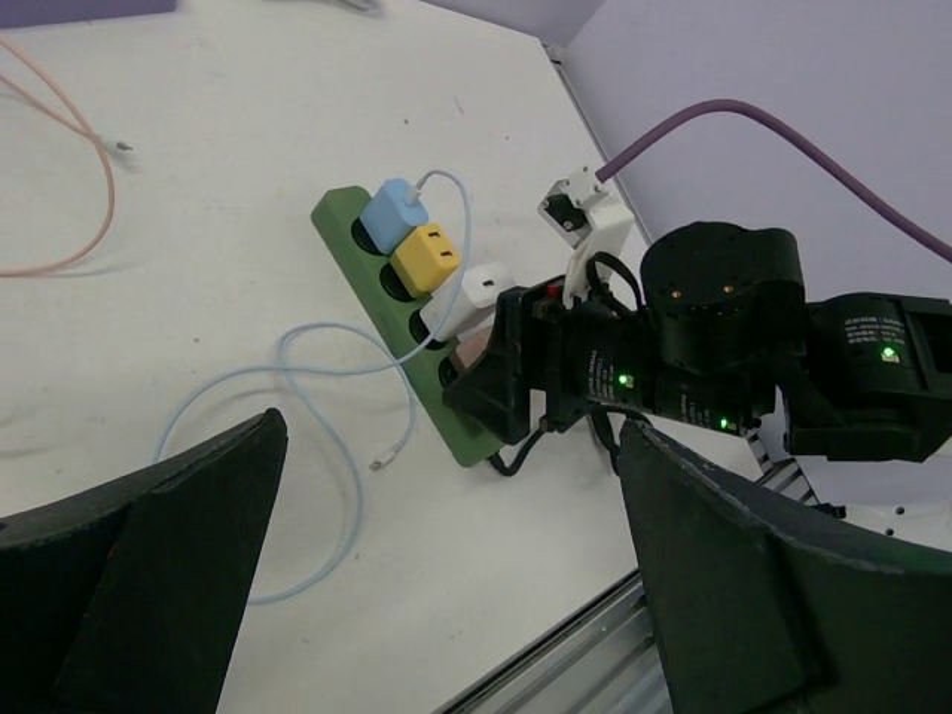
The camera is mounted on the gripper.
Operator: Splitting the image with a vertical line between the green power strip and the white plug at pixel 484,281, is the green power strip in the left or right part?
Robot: left
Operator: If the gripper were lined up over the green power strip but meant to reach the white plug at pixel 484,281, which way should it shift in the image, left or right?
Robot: right
